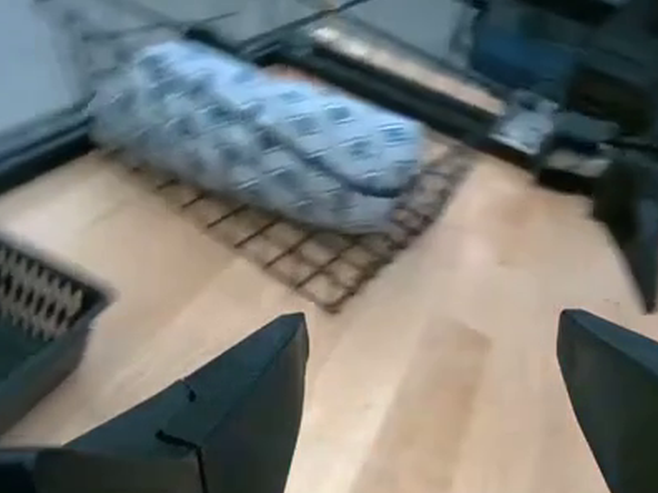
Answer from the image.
The surface at (196, 324) or the surface at (366, 224): which one is farther away from the camera? Tell me briefly. The farther one is the surface at (366, 224).
How far away from the viewer does the surface at (132, 364) sit? Tell me briefly. 12.0 inches from the camera.
camera to the surface at (336, 168) distance pls
Tell me briefly. That's 14.8 inches.
depth from camera for the surface at (289, 389)
Tell me briefly. 3.6 inches from the camera.
The surface at (155, 327) — depth? Tell me briefly. The camera is 12.9 inches from the surface at (155, 327).
In this picture, how far from the camera is the surface at (29, 331)? Tell me briefly. 11.8 inches, roughly.
